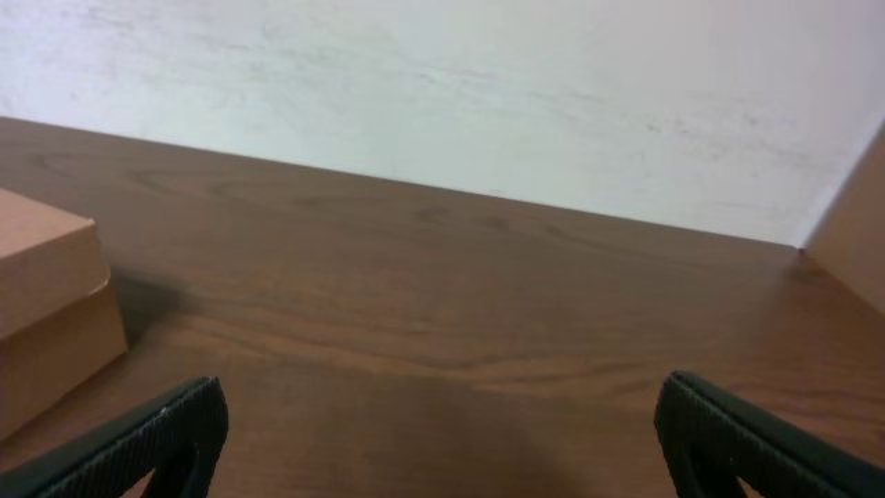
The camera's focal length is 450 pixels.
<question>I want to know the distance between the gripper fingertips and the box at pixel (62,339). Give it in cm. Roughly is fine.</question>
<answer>26 centimeters</answer>
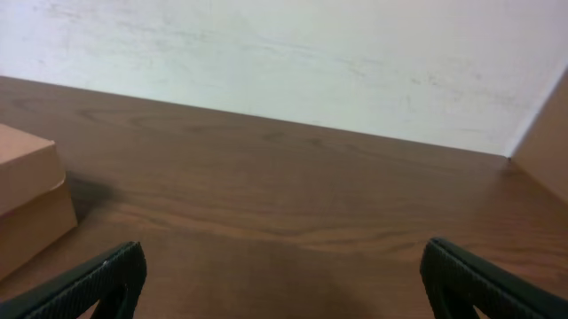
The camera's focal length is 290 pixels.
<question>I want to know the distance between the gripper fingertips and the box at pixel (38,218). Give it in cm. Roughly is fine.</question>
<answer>26 centimeters</answer>
